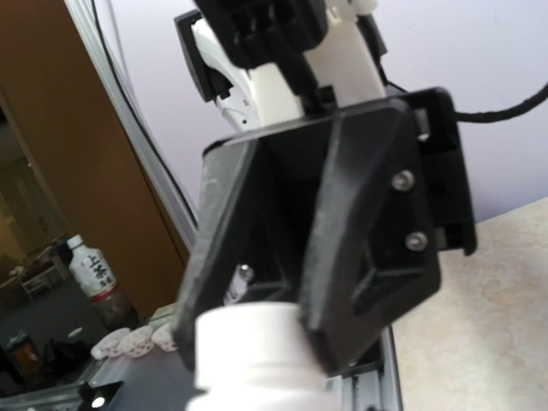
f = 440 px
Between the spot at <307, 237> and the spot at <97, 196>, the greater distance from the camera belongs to the spot at <97, 196>.
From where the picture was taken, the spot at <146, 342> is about 74cm away.
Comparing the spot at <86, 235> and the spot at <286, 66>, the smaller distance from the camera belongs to the spot at <286, 66>.
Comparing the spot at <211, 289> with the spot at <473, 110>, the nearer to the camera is the spot at <211, 289>.
